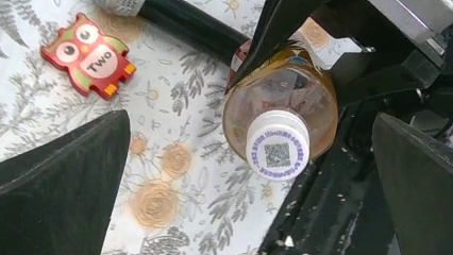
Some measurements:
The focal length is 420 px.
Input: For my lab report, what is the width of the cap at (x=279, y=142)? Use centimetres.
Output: Looks like 2.9 centimetres.
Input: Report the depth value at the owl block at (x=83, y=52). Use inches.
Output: That's 13.9 inches.
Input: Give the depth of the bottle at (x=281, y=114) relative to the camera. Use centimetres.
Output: Close to 19.9 centimetres.
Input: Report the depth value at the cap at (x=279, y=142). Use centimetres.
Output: About 19.2 centimetres from the camera.
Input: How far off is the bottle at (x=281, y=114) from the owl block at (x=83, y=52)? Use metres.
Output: Close to 0.225 metres.
